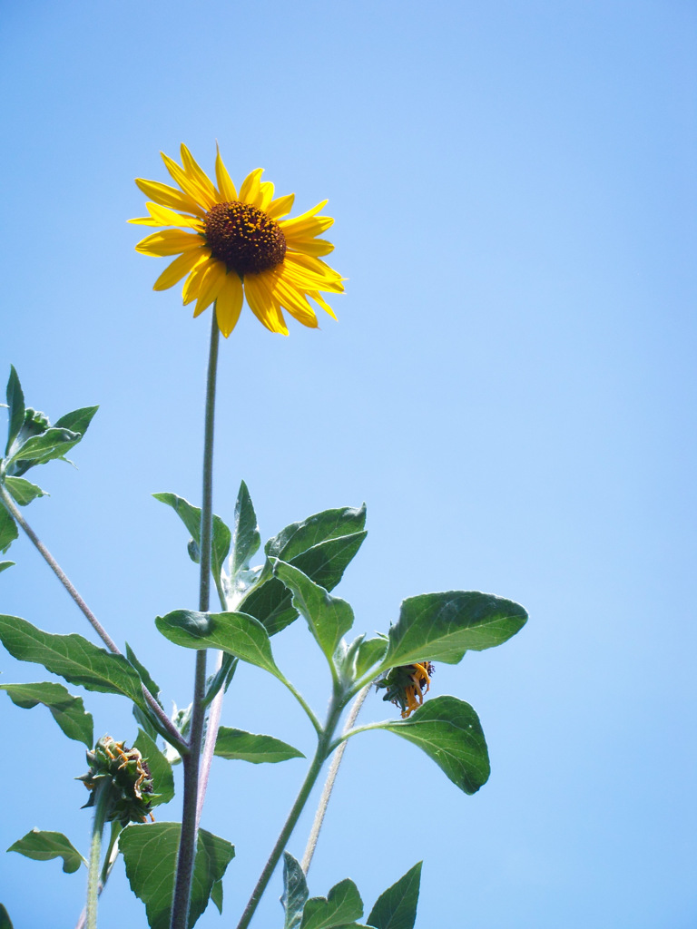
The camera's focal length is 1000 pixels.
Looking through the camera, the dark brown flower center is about 431 mm away.
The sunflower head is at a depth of 428 mm.
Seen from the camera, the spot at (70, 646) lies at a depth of 322 mm.
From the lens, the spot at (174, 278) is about 416 mm away.
